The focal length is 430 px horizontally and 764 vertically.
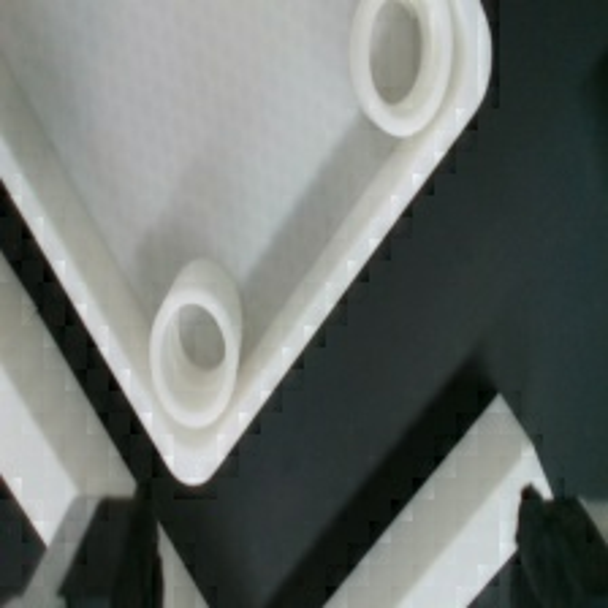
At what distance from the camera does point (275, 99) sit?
7.08 inches

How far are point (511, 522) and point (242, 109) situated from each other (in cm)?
15.1

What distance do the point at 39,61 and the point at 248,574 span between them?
160mm

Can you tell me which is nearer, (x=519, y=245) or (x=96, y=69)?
(x=96, y=69)

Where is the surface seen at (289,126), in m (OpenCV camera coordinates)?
(-0.008, -0.041, 0.182)

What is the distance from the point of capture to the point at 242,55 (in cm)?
17.7

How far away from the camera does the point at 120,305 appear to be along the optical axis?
0.599 ft

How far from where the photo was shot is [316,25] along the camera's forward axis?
176 millimetres

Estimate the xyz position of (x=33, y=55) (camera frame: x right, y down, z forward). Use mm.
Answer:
(-111, -55, 173)

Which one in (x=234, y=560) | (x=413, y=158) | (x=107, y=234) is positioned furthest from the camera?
(x=234, y=560)

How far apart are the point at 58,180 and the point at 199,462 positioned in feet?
0.283

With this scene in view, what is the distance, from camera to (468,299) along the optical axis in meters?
0.200

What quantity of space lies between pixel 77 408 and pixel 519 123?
20.4 centimetres

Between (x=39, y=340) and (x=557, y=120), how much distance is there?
0.230m

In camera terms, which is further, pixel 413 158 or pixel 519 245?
pixel 519 245

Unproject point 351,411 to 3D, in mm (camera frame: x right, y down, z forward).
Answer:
(21, 30, 206)

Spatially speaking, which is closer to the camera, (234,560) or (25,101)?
(25,101)

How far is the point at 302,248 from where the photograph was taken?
19.1cm

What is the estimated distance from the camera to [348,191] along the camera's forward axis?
0.187 meters

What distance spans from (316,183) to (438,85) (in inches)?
2.18

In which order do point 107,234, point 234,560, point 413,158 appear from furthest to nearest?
point 234,560
point 107,234
point 413,158

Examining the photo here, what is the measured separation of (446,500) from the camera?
0.197 metres

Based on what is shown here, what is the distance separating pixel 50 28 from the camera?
0.172 metres
